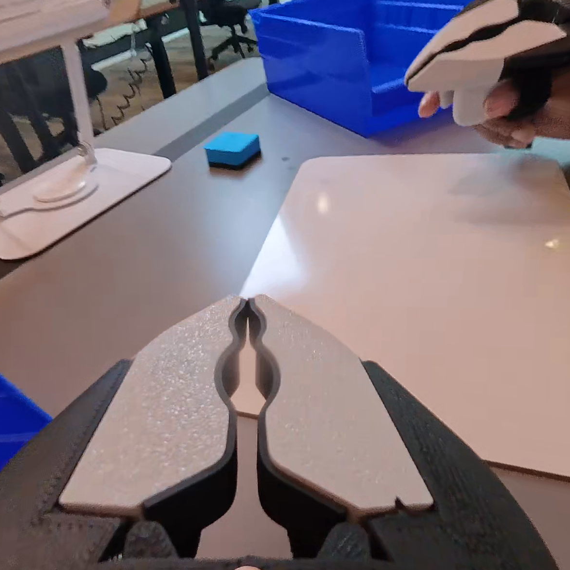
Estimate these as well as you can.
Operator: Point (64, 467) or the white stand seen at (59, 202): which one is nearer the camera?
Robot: point (64, 467)
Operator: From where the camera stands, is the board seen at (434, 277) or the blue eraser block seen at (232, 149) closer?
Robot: board
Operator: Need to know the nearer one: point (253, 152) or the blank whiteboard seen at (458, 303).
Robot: blank whiteboard seen at (458, 303)
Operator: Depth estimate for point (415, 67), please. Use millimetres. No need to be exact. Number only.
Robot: 300
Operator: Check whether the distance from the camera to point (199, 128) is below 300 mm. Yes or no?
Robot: no
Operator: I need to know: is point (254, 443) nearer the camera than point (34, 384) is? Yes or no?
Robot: yes
